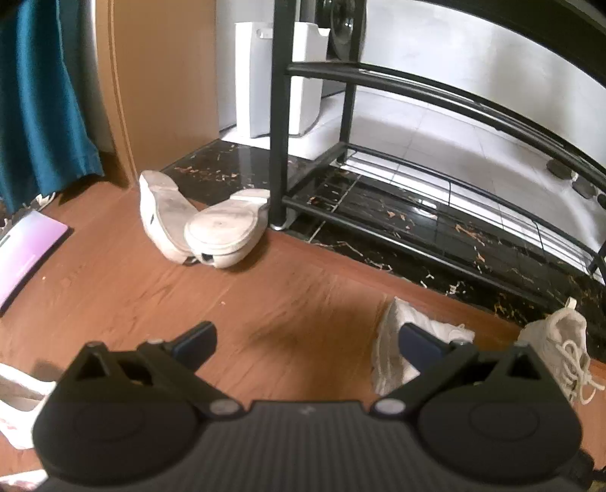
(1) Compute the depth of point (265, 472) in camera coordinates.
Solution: around 3.9 cm
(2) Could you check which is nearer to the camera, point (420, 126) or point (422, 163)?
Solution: point (422, 163)
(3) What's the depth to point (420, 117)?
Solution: around 113.3 cm
